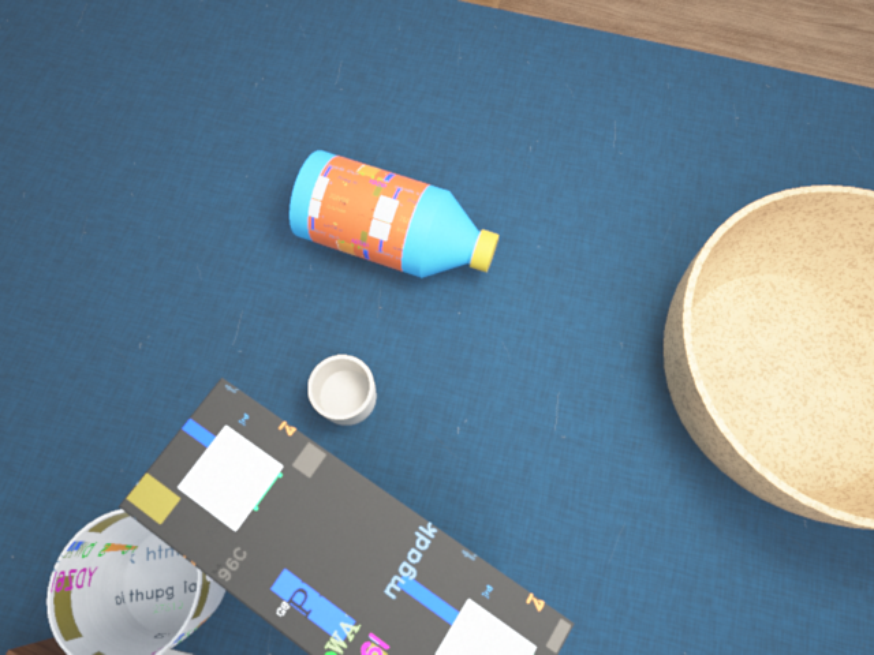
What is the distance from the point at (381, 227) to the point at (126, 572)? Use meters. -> 0.299 m
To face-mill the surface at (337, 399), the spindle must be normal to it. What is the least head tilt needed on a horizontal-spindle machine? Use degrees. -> 90 degrees
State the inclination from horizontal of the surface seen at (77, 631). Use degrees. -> 86 degrees
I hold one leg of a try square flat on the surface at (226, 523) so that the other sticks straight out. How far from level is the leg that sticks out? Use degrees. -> 90 degrees
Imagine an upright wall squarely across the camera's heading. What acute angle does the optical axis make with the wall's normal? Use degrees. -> 71 degrees
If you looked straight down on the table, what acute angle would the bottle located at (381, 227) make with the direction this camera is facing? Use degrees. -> 70 degrees
